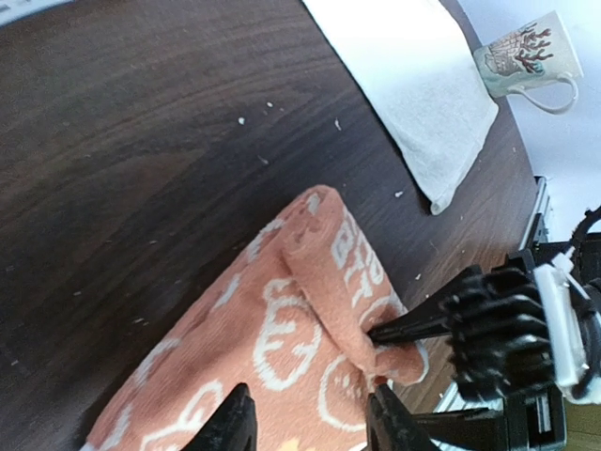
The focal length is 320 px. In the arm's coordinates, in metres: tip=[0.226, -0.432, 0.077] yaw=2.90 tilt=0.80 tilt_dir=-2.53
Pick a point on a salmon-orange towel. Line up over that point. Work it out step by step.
Salmon-orange towel: pixel (283, 321)
Spot straight below the gripper: (252, 365)
Error right in the picture ≈ 0.015 m
Error up in the picture ≈ 0.020 m
Picture right, in the arm's axes = (cos(yaw), sin(yaw)) = (cos(2.90), sin(2.90)) = (-0.971, 0.239)
Picture up, in the arm's axes = (-sin(yaw), cos(yaw)) = (-0.239, -0.971)
Move = error right × picture right + error up × picture up = 0.015 × (-0.971, 0.239) + 0.020 × (-0.239, -0.971) = (-0.019, -0.016) m
Target = tip + move = (0.226, -0.432) + (-0.019, -0.016) = (0.207, -0.448) m
Distance to move = √((-0.019)² + (-0.016)²) = 0.025 m
Lined up to begin with (within 0.02 m)? 0.025 ≥ 0.02, so no
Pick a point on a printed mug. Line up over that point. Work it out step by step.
Printed mug: pixel (532, 56)
Spot straight below the gripper: (252, 365)
Error right in the picture ≈ 0.299 m
Error up in the picture ≈ 0.294 m
Picture right, in the arm's axes = (cos(yaw), sin(yaw)) = (cos(2.90), sin(2.90)) = (-0.971, 0.239)
Picture up, in the arm's axes = (-sin(yaw), cos(yaw)) = (-0.239, -0.971)
Move = error right × picture right + error up × picture up = 0.299 × (-0.971, 0.239) + 0.294 × (-0.239, -0.971) = (-0.361, -0.214) m
Target = tip + move = (0.226, -0.432) + (-0.361, -0.214) = (-0.135, -0.646) m
Distance to move = √((-0.361)² + (-0.214)²) = 0.420 m
Lined up to begin with (within 0.02 m)? 0.420 ≥ 0.02, so no
